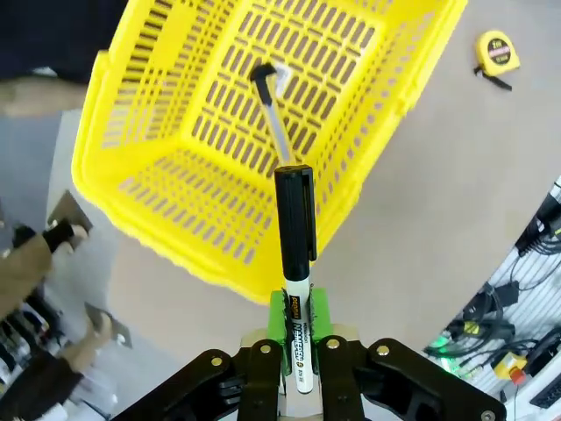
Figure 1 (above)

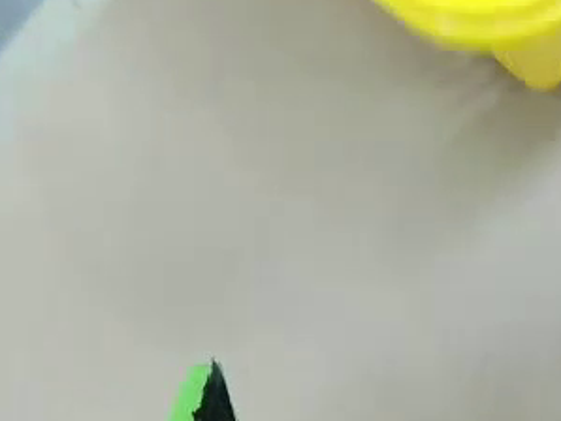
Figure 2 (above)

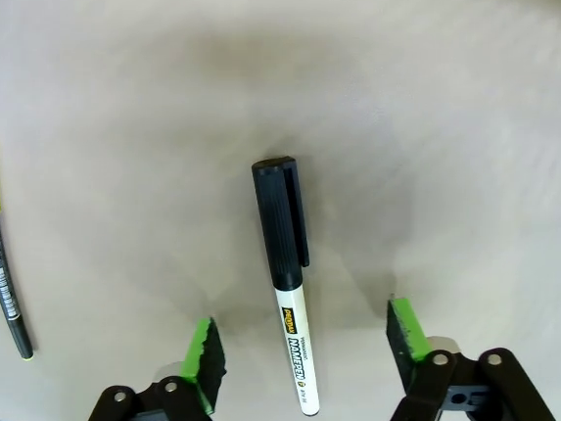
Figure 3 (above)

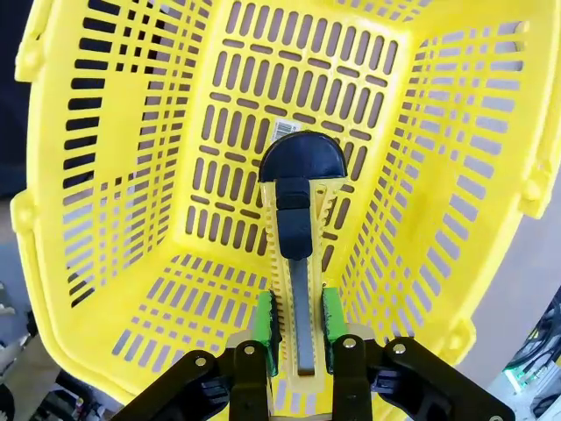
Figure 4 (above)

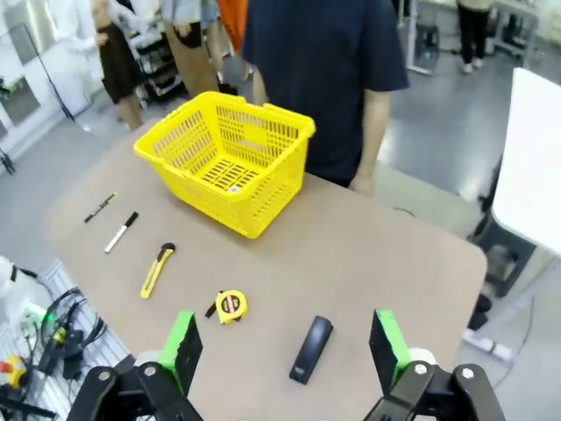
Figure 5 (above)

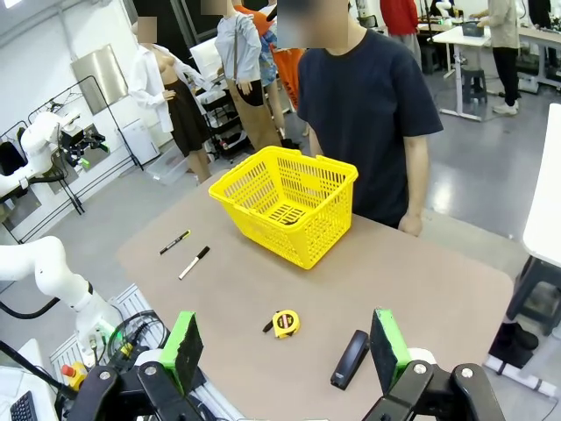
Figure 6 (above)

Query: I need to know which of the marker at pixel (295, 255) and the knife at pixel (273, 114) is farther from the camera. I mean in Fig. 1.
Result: the knife
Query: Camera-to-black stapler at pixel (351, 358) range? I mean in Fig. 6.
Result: 55.0 cm
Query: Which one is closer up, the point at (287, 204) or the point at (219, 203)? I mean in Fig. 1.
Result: the point at (287, 204)
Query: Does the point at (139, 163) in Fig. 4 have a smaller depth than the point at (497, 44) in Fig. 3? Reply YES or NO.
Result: NO
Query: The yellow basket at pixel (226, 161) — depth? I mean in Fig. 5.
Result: 87.1 cm
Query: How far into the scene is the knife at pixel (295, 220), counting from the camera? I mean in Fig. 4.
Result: 12.3 cm
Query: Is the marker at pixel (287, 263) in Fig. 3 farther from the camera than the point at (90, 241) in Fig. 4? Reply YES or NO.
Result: NO
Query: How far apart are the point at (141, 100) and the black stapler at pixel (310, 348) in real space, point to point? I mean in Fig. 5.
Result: 328.0 cm
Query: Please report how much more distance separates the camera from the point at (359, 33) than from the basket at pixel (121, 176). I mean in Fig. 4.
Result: 3.4 cm
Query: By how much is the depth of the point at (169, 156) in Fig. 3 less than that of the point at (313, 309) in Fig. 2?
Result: 21.0 cm
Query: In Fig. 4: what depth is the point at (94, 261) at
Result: 21.4 cm
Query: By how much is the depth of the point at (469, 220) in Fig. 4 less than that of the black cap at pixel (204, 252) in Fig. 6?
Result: 82.6 cm
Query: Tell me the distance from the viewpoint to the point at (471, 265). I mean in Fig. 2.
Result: 30.9 cm
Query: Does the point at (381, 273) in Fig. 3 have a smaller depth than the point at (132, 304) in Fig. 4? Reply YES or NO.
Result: YES
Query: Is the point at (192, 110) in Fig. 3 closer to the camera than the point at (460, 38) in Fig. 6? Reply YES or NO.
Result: YES
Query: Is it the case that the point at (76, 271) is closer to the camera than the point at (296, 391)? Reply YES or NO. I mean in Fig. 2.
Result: NO
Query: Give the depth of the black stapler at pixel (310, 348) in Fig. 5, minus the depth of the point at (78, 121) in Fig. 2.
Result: 6.9 cm
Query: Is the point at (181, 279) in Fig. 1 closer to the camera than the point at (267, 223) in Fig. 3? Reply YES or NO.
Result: NO
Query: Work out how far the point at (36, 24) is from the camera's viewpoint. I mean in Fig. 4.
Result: 10.2 cm
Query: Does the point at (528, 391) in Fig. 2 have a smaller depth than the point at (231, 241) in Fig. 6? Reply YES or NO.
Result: YES
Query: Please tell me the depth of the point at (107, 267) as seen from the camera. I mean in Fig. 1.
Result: 174.8 cm
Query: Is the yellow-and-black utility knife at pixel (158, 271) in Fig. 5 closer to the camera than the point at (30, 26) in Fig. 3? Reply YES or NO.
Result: NO
